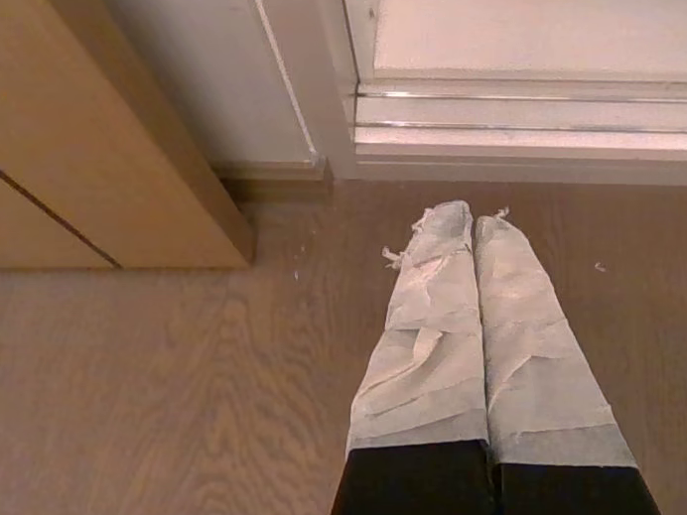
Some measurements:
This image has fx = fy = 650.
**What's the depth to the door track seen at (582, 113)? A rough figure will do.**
75 cm

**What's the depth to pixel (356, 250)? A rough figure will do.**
79 cm

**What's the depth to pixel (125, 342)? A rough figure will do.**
79 cm

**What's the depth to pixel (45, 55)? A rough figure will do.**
43 cm

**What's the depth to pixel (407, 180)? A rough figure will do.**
82 cm

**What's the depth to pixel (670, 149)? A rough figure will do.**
72 cm

